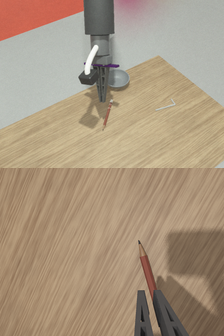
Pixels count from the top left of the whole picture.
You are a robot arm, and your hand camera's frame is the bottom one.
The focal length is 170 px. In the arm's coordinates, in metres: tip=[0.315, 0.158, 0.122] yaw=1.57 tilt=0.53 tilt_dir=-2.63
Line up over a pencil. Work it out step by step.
Pencil: at (147, 270)
Going straight down, the gripper lands at: (157, 276)
Gap right in the picture ≈ -0.010 m
Gap up in the picture ≈ 0.008 m
Picture right, in the arm's axes = (cos(yaw), sin(yaw)) = (cos(1.57), sin(1.57)) = (0.001, 1.000)
Picture up, in the arm's axes = (-sin(yaw), cos(yaw)) = (-1.000, 0.001)
Move = gap right * picture right + gap up * picture up = -0.010 * (0.001, 1.000) + 0.008 * (-1.000, 0.001) = (-0.008, -0.010) m
Goal = tip + move = (0.315, 0.158) + (-0.008, -0.010) = (0.307, 0.148) m
Distance to move = sqrt((-0.008)^2 + (-0.010)^2) = 0.013 m
Lined up already (within 0.02 m)? 0.013 < 0.02, so yes
